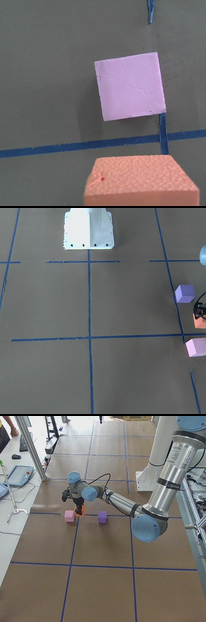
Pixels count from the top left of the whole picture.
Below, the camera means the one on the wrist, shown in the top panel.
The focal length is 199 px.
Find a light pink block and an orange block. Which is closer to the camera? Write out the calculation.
Light pink block: at (131, 86), depth ≈ 19.5 cm
Orange block: at (141, 182), depth ≈ 9.1 cm
Comparison: 9.1 < 19.5
Closer: orange block
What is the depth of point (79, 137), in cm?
25.6
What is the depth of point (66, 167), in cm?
25.7
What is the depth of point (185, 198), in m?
0.084
